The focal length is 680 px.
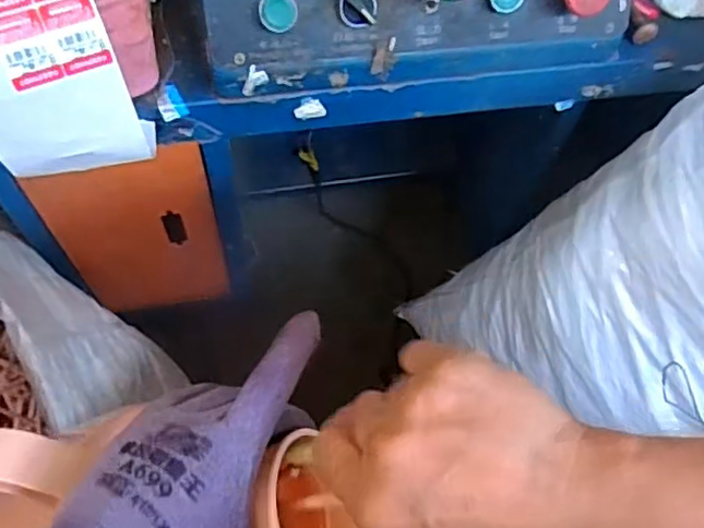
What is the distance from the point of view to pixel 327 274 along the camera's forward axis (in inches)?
41.70

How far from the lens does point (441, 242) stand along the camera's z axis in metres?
0.98

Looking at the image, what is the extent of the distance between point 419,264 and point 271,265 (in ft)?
0.73

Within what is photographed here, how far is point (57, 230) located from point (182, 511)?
46.7 cm

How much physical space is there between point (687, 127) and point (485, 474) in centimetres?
39.1

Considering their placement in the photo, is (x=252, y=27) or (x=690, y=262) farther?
(x=690, y=262)

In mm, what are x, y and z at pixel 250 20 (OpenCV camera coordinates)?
(-71, -170, 467)

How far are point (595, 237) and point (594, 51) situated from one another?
164 mm

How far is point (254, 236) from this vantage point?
3.204ft

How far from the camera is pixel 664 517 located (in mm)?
226

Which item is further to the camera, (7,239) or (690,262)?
(7,239)

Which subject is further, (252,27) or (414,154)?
(414,154)

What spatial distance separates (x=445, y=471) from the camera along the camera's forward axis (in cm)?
24.8

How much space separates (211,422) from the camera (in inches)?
11.64

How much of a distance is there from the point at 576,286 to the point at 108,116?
42.9 cm

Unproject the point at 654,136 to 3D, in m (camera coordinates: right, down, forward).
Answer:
(0.258, -0.109, 0.576)

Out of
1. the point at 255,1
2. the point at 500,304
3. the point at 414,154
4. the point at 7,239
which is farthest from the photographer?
the point at 414,154

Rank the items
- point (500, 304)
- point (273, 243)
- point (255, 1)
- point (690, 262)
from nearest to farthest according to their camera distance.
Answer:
point (255, 1), point (690, 262), point (500, 304), point (273, 243)

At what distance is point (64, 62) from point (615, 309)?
18.51 inches

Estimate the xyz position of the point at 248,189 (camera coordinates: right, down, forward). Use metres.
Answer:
(-0.141, -0.102, 0.918)

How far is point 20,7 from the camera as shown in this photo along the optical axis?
1.191 feet

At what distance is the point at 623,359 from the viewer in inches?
23.65

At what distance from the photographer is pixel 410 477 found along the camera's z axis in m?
0.25
